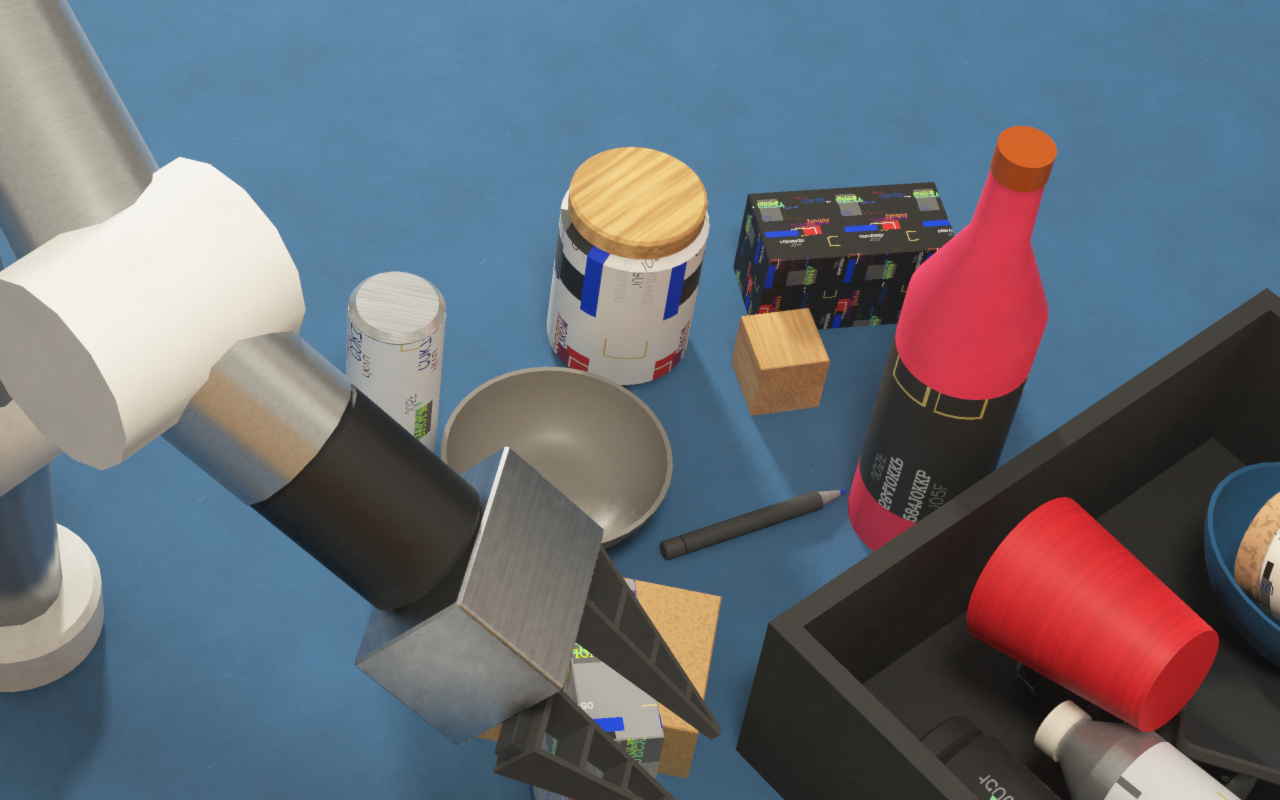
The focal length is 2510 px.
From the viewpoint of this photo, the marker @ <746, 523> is 1.45m away.
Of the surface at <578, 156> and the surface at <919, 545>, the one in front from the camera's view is the surface at <919, 545>.
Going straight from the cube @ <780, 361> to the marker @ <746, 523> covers 0.10m.
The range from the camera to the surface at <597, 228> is 1.43m.
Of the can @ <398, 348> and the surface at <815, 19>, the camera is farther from the surface at <815, 19>.
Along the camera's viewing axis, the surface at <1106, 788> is 1.26m out.
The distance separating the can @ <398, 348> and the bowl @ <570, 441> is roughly 0.16m.
